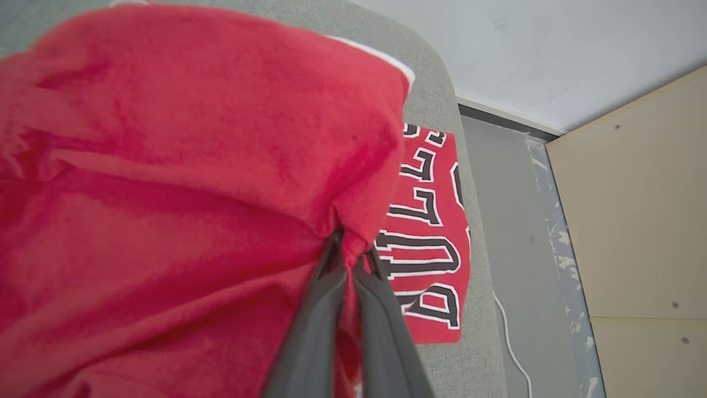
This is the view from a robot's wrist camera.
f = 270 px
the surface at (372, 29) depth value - 282 mm
